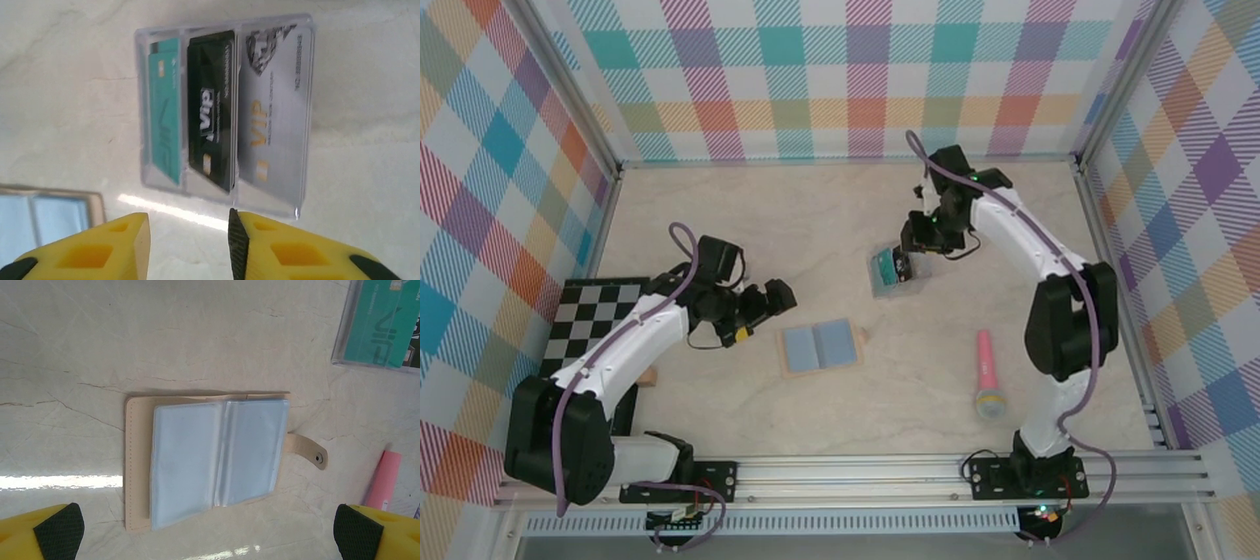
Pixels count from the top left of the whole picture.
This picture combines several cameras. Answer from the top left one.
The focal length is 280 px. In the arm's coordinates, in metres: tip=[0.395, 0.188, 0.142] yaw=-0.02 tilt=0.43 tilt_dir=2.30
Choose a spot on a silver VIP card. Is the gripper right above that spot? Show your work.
Silver VIP card: pixel (275, 111)
Spot straight below the gripper: (227, 165)
Gap right in the image ~ 0.025 m
Gap up in the image ~ 0.031 m
Image right, in the arm's axes = (cos(yaw), sin(yaw)) = (cos(-0.02), sin(-0.02)) = (1.000, -0.020)
Image up, in the arm's axes = (-sin(yaw), cos(yaw)) = (0.020, 1.000)
Move = gap right * image right + gap up * image up = 0.025 * (1.000, -0.020) + 0.031 * (0.020, 1.000) = (0.026, 0.030) m
Target = tip + move = (0.395, 0.188) + (0.026, 0.030) = (0.421, 0.218) m
Length of the move = sqrt(0.026**2 + 0.030**2) = 0.040 m
Lined up (within 0.02 m)? 0.040 >= 0.02, so no
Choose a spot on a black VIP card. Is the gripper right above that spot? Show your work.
Black VIP card: pixel (211, 111)
Spot straight below the gripper: (227, 165)
Gap right in the image ~ -0.011 m
Gap up in the image ~ 0.029 m
Image right, in the arm's axes = (cos(yaw), sin(yaw)) = (cos(-0.02), sin(-0.02)) = (1.000, -0.020)
Image up, in the arm's axes = (-sin(yaw), cos(yaw)) = (0.020, 1.000)
Move = gap right * image right + gap up * image up = -0.011 * (1.000, -0.020) + 0.029 * (0.020, 1.000) = (-0.010, 0.029) m
Target = tip + move = (0.395, 0.188) + (-0.010, 0.029) = (0.385, 0.217) m
Length of the move = sqrt((-0.010)**2 + 0.029**2) = 0.031 m
Lined up (within 0.02 m)? 0.031 >= 0.02, so no
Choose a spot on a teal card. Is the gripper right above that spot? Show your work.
Teal card: pixel (165, 119)
Spot straight below the gripper: (227, 165)
Gap right in the image ~ -0.047 m
Gap up in the image ~ 0.021 m
Image right, in the arm's axes = (cos(yaw), sin(yaw)) = (cos(-0.02), sin(-0.02)) = (1.000, -0.020)
Image up, in the arm's axes = (-sin(yaw), cos(yaw)) = (0.020, 1.000)
Move = gap right * image right + gap up * image up = -0.047 * (1.000, -0.020) + 0.021 * (0.020, 1.000) = (-0.047, 0.022) m
Target = tip + move = (0.395, 0.188) + (-0.047, 0.022) = (0.348, 0.210) m
Length of the move = sqrt((-0.047)**2 + 0.022**2) = 0.052 m
Lined up (within 0.02 m)? 0.052 >= 0.02, so no
